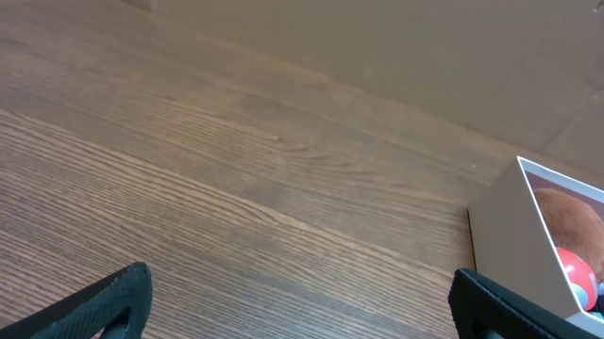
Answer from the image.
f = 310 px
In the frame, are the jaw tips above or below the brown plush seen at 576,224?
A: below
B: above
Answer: A
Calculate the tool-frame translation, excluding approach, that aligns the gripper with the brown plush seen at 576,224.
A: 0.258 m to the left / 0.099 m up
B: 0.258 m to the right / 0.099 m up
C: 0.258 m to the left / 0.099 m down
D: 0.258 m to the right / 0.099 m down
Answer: D
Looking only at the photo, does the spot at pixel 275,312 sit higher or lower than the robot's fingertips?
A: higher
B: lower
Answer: B
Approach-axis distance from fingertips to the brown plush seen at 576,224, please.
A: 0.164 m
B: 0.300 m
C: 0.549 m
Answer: A
